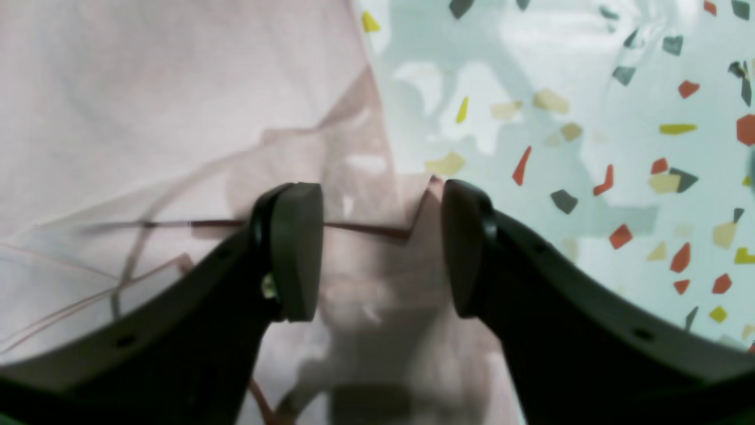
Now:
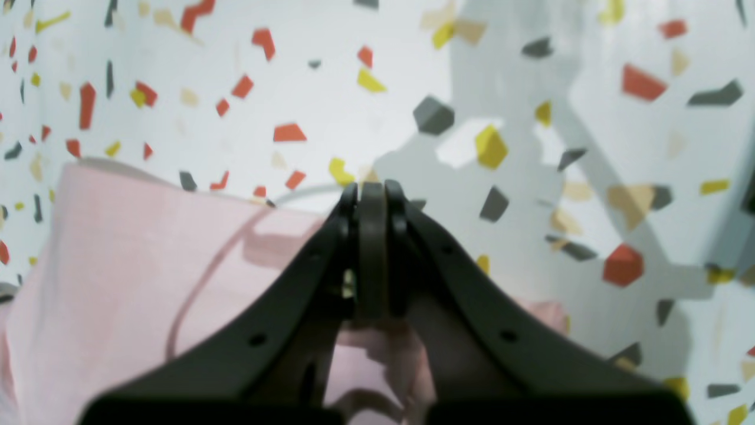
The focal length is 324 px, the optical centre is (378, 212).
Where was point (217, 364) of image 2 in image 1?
on the gripper
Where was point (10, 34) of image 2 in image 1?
out of view
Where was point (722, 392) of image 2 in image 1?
out of view
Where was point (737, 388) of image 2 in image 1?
out of view
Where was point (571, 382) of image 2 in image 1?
on the gripper
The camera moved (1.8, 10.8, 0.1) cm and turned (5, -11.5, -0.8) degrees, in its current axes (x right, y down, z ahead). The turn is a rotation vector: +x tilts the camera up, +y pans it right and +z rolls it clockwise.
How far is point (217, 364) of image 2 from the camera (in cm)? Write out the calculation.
In image 1: it moves with the camera, so can't triangulate
Depth ≈ 5.1 cm
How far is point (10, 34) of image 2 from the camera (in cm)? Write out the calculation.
In image 1: out of view, so can't triangulate
Depth ≈ 16.2 cm
